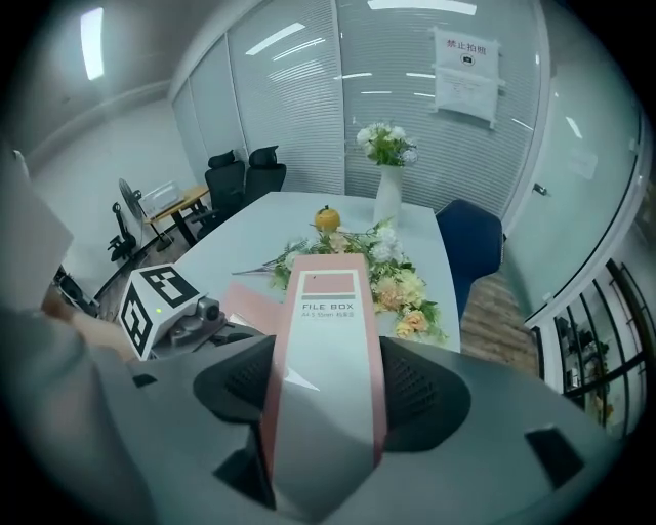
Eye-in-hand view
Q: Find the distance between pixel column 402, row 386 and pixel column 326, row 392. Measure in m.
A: I'd say 0.038 meters.
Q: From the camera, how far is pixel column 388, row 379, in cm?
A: Somewhere near 7.2 centimeters.
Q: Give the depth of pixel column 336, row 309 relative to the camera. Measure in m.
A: I'd say 0.093 meters.
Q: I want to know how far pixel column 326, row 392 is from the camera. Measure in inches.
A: Its depth is about 2.5 inches.
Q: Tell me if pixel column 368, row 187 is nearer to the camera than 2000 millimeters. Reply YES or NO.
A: YES
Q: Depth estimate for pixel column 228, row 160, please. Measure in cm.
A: It's 136.5 centimeters away.
